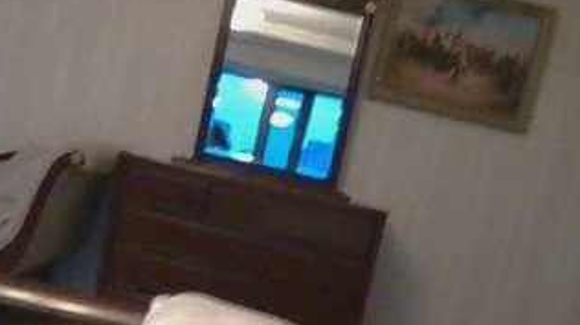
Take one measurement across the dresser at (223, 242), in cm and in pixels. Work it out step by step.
Physical size ≈ 108.3 cm
Edges: (111, 224), (371, 267)
Apparent size = √((371 - 111)² + (267 - 224)²) = 264 px
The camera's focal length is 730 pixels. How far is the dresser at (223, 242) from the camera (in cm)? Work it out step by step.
Distance = focal length × physical size / apparent size = 730 × 108.3 / 264 = 299.5 cm
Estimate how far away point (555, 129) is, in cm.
343.2
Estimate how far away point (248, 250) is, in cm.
298.1
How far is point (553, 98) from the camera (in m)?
3.42
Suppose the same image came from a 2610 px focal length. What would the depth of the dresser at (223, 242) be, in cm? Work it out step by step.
Distance = focal length × physical size / apparent size = 2610 × 108.3 / 264 = 1070.7 cm
